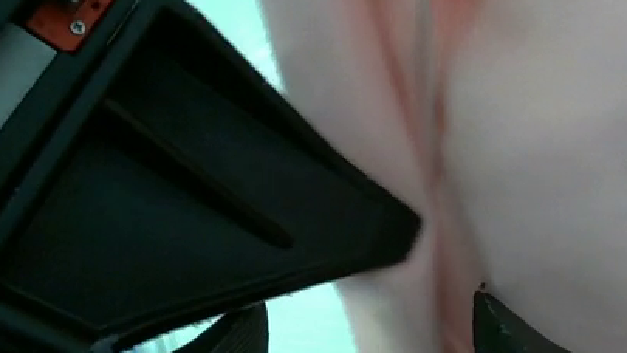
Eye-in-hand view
Input: Is the pink cloth at 598,58 on the gripper's line, within 0.051 metres?
Output: No
Input: Suppose you drive the end effector forward by 0.027 metres. Would you still come up short of the pink cloth at 598,58?
Output: No
